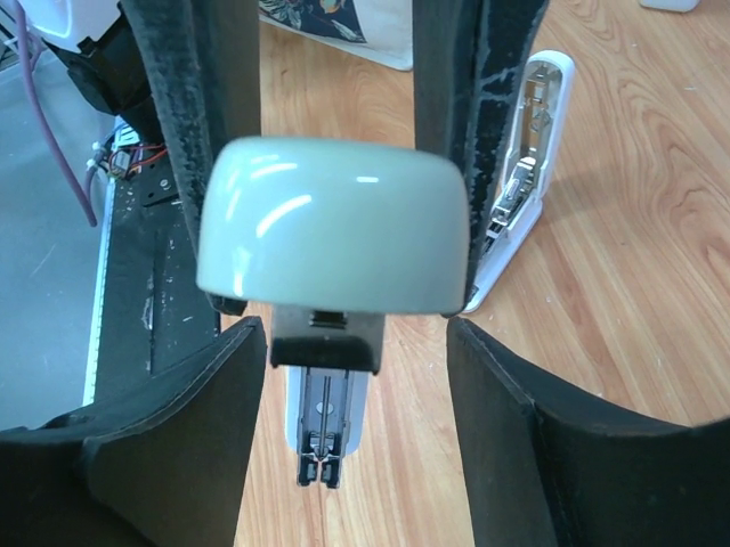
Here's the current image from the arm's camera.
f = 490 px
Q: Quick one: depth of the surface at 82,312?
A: That's 45.7 cm.
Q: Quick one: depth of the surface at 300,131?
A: That's 48.6 cm.
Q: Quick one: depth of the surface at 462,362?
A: That's 12.3 cm.
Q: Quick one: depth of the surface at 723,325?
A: That's 29.9 cm.
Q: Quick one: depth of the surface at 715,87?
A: That's 37.1 cm.
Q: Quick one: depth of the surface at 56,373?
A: That's 43.3 cm.
